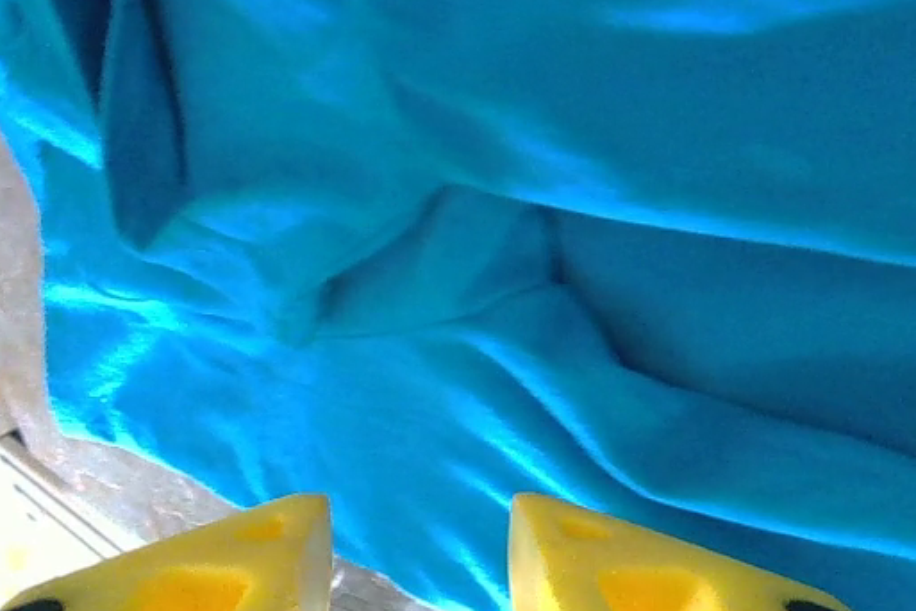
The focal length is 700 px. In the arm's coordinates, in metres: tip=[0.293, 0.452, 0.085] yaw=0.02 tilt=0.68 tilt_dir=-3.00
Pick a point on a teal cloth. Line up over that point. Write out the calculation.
Teal cloth: at (474, 172)
Where the gripper would land: (585, 358)
Gap right in the picture: about -0.023 m
Gap up in the picture: about 0.030 m
Picture right, in the arm's axes = (cos(yaw), sin(yaw)) = (cos(0.02), sin(0.02)) = (1.000, 0.020)
Picture up, in the arm's axes = (-sin(yaw), cos(yaw)) = (-0.020, 1.000)
Move = gap right * picture right + gap up * picture up = -0.023 * (1.000, 0.020) + 0.030 * (-0.020, 1.000) = (-0.024, 0.030) m
Target = tip + move = (0.293, 0.452) + (-0.024, 0.030) = (0.269, 0.482) m
Distance to move = sqrt((-0.024)^2 + 0.030^2) = 0.038 m
Lined up to begin with (within 0.02 m)? 0.038 >= 0.02, so no
